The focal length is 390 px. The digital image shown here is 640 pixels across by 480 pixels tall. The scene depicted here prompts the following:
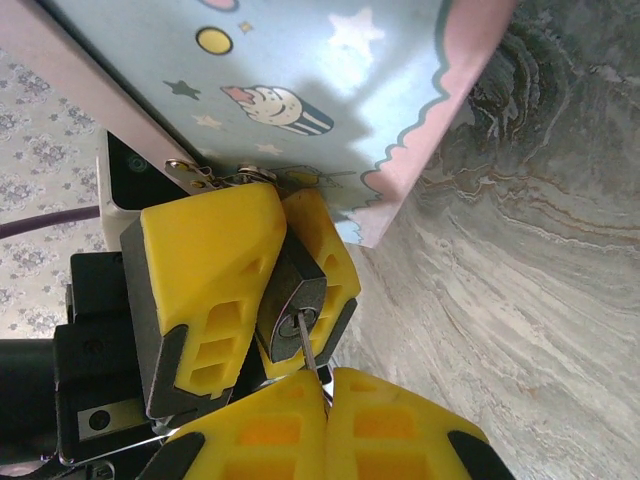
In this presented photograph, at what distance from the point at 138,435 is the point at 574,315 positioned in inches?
6.10

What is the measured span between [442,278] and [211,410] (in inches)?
5.89

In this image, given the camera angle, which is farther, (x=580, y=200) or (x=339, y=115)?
(x=580, y=200)

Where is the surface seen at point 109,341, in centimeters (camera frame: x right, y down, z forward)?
(-7.4, 3.5, 13.5)

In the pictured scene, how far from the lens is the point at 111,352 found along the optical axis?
133mm

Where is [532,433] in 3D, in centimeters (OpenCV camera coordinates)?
(8.9, 8.2, 16.4)

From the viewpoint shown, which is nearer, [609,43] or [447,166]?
[609,43]

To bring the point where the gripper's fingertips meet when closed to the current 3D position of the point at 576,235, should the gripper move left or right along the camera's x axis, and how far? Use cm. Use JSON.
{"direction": "right", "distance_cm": 8.3}

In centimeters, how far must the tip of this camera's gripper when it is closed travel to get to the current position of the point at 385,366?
28.1

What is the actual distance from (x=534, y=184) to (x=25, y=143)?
781mm

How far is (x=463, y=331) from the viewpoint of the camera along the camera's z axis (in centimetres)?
20.9

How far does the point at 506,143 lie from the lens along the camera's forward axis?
155 mm

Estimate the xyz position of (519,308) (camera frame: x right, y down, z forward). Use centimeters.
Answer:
(8.2, 2.8, 16.1)

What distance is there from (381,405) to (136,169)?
148 millimetres

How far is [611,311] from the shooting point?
11.9 centimetres

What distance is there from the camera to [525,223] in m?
0.15

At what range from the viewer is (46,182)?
2.176 feet

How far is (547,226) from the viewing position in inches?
5.51

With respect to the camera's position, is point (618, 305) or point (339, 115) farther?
point (618, 305)

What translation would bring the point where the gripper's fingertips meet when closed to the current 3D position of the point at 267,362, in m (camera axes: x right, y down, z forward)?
(-0.017, 0.001, 0.024)

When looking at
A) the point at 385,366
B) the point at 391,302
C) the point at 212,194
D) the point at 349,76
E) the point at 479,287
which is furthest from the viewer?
the point at 385,366

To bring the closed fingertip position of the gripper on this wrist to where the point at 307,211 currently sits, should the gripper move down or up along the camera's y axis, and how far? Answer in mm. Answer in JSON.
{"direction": "up", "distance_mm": 43}

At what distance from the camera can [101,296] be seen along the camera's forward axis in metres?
0.14

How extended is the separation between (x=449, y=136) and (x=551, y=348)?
108mm

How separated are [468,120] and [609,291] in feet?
0.31

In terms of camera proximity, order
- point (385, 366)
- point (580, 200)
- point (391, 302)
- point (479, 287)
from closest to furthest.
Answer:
point (580, 200)
point (479, 287)
point (391, 302)
point (385, 366)

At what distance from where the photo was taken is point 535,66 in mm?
135
